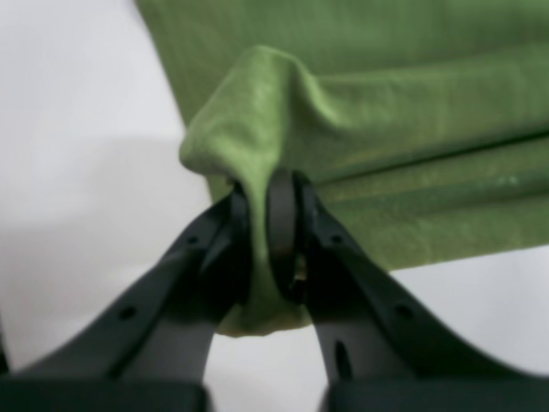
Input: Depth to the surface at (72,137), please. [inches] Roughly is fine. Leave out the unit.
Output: 10
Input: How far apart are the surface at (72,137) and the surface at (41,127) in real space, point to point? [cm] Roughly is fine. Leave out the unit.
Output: 4
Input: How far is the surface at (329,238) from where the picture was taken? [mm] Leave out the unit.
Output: 87
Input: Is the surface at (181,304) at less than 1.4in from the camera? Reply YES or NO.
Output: NO
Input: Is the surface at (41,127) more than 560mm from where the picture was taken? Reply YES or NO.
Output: NO
